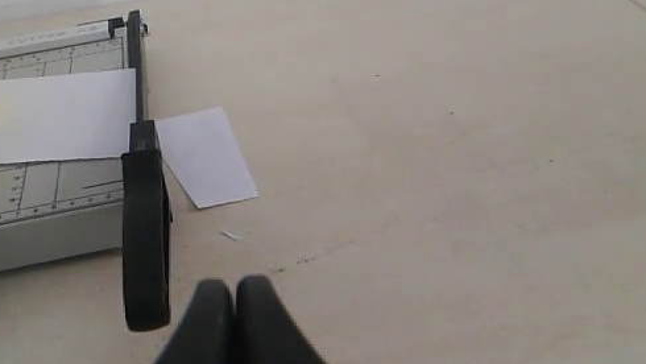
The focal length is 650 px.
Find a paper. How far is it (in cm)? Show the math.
Position in the image: (202, 154)
Endpoints: (174, 172), (237, 146)
Size in pixels = sqrt((237 - 174)^2 + (172 - 146)^2) = 68 px
True size: about 4.7 cm
Distance = focal length * true size / size in pixels = 650 * 4.7 / 68 = 44.9 cm
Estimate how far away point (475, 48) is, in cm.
49.5
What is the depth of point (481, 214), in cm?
35.8
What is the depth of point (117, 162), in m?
0.381
